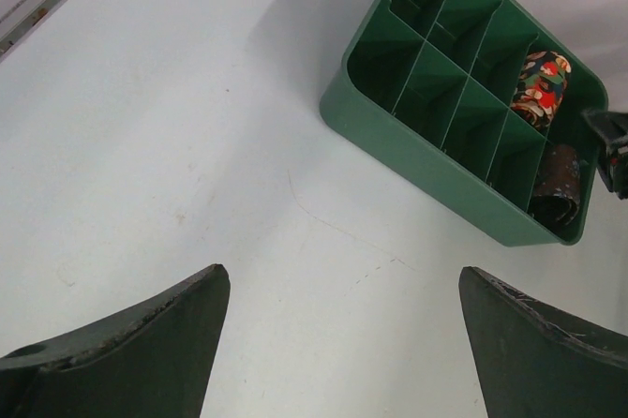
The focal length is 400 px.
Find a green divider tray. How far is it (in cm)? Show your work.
Pixel: (417, 98)
Endpoints: (362, 24), (593, 180)
Span in pixels = √((593 - 362)² + (180 - 24)²) = 279 px
Actual span ≈ 30.2 cm
Depth = focal length × actual span / span in pixels = 400 × 30.2 / 279 = 43.3 cm
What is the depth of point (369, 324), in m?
0.39
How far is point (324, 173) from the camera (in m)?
0.40
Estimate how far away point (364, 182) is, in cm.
42.2
